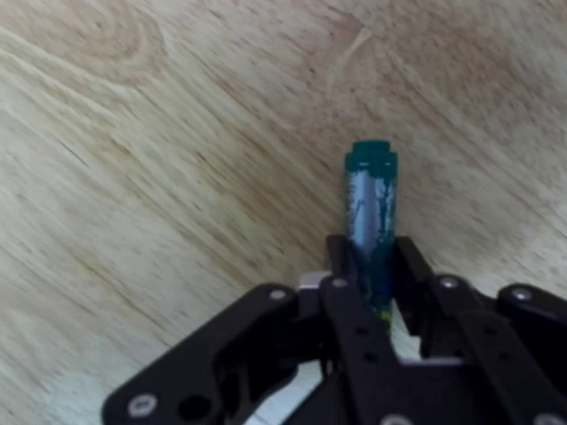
Of the pair point <364, 347> and point <129, 185>, the one farther out is point <129, 185>.
The distance from the camera to point <265, 136> comes out to seventeen centimetres.
Along the camera's viewing axis, point <211, 189> is seventeen centimetres out.
Seen from the camera, of point <161, 53> and point <466, 296> the further one is point <161, 53>.
Point <35, 396> lies at roughly eighteen centimetres from the camera.
